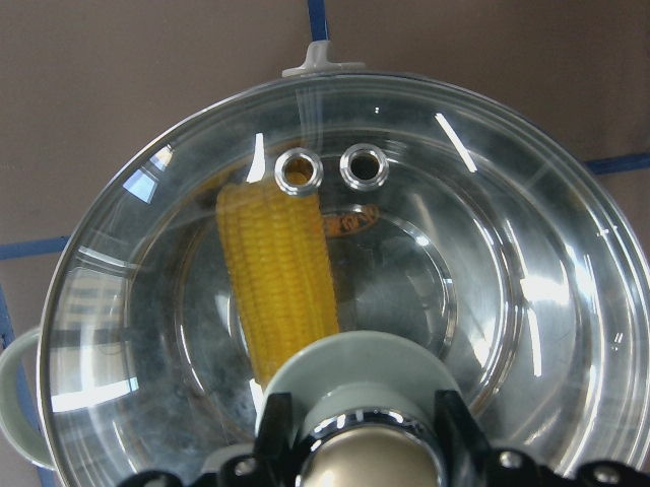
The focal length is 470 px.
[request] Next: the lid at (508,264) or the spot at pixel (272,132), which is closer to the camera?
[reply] The spot at pixel (272,132) is closest.
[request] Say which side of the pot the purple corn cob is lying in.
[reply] The corn is yellow, not purple; it's on the left.
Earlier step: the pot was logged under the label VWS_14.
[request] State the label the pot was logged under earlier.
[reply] VWS_14
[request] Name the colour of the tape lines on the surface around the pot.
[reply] The tape lines are blue.
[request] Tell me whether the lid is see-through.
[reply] Yes, it is see-through.
